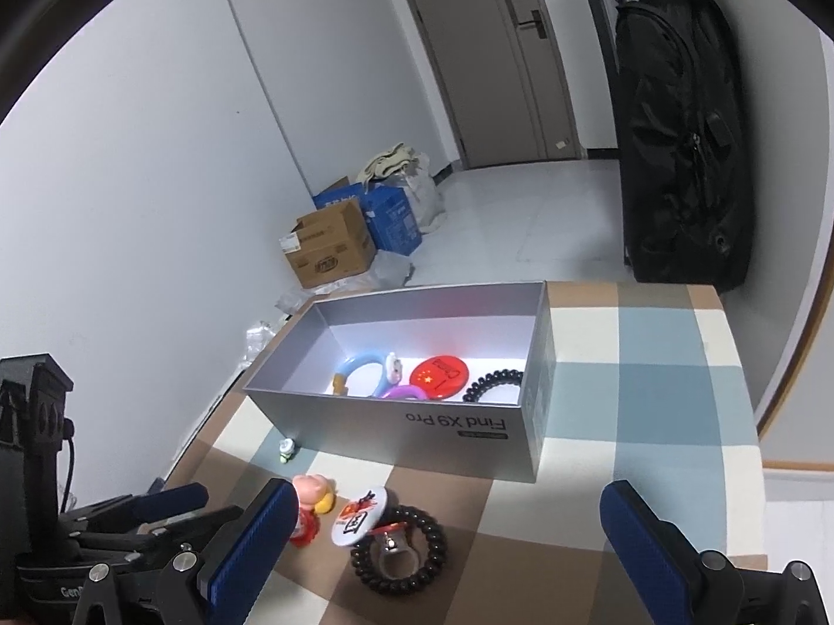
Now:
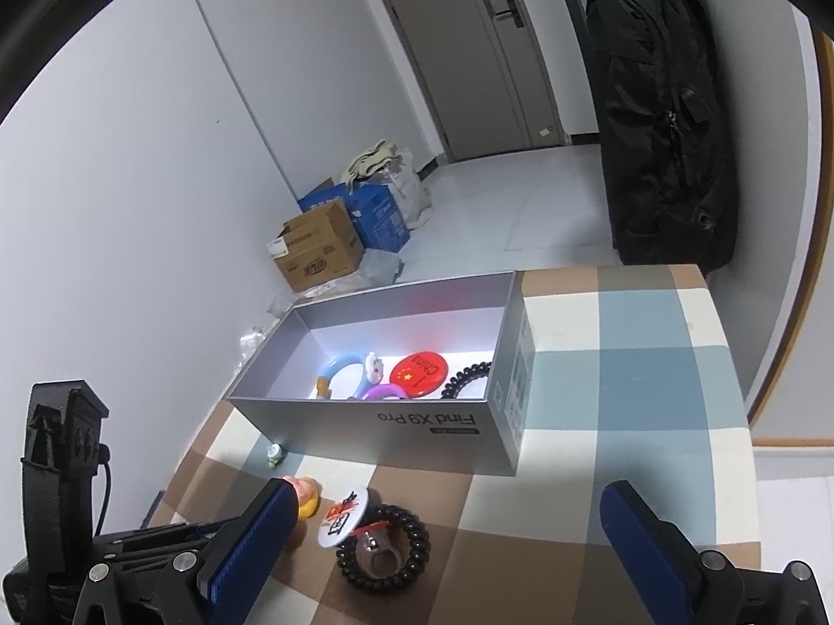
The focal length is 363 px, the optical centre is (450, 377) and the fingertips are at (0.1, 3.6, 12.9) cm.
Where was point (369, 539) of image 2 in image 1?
[387, 540]
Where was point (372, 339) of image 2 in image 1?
[392, 340]
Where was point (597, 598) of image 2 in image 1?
[611, 604]
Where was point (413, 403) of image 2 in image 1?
[441, 405]
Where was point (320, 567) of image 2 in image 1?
[333, 566]
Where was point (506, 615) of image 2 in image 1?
[523, 619]
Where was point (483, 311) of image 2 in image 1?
[507, 319]
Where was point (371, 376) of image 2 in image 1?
[391, 376]
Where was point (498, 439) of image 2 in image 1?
[525, 445]
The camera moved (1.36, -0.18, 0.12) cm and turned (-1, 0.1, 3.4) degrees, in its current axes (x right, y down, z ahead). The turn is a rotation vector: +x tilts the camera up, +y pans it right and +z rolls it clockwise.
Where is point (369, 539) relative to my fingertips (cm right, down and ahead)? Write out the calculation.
In image 1: (387, 540)
Lens distortion: too large to triangulate
Depth ≈ 16.2 cm
Right of the camera ≈ -4.0 cm
Down from the camera ≈ 7.9 cm
Offset = (right, down, depth) − fingertips = (-4.0, 7.9, 16.2) − (0.1, 3.6, 12.9) = (-4.1, 4.3, 3.3) cm
If I closed now, would that point be between the fingertips? no
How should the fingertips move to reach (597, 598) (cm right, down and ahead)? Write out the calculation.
In image 1: (611, 604)
Lens distortion: too large to triangulate
Depth ≈ 12.5 cm
Right of the camera ≈ 6.3 cm
Down from the camera ≈ 9.5 cm
Offset = (right, down, depth) − fingertips = (6.3, 9.5, 12.5) − (0.1, 3.6, 12.9) = (6.2, 5.9, -0.4) cm
If I closed now, would that point be between the fingertips? no
